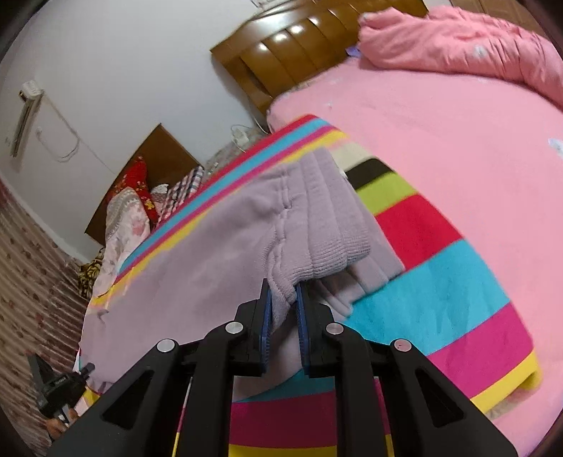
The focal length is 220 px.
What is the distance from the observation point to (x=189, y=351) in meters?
0.06

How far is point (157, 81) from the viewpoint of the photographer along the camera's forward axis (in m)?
1.12

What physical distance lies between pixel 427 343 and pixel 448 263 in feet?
0.19

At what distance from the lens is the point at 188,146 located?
1.50 meters

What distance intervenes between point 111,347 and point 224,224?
0.37m

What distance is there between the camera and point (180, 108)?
1.30 meters

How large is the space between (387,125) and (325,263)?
1.488 feet

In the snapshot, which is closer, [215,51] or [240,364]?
[240,364]

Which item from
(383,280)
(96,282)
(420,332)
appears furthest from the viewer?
(96,282)

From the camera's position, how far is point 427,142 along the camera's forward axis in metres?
0.32

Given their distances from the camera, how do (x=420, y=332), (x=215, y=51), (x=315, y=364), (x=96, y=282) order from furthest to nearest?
1. (x=96, y=282)
2. (x=215, y=51)
3. (x=420, y=332)
4. (x=315, y=364)

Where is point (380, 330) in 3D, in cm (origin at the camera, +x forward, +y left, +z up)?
(12.4, -6.5, -6.7)

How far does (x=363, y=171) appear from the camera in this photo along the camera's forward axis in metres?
0.23

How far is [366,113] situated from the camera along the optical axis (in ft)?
1.65

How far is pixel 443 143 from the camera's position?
0.29 m

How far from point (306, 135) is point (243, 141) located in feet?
3.32

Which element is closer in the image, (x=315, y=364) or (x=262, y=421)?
(x=315, y=364)

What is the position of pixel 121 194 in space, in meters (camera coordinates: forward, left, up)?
(1.266, 1.149, 0.250)

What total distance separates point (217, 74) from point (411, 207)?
5.162 ft

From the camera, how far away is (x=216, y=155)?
4.956 feet

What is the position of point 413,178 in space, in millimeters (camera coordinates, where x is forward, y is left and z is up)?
(294, -206, 79)

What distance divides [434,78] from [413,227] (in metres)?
0.64

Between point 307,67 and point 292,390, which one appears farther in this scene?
point 307,67
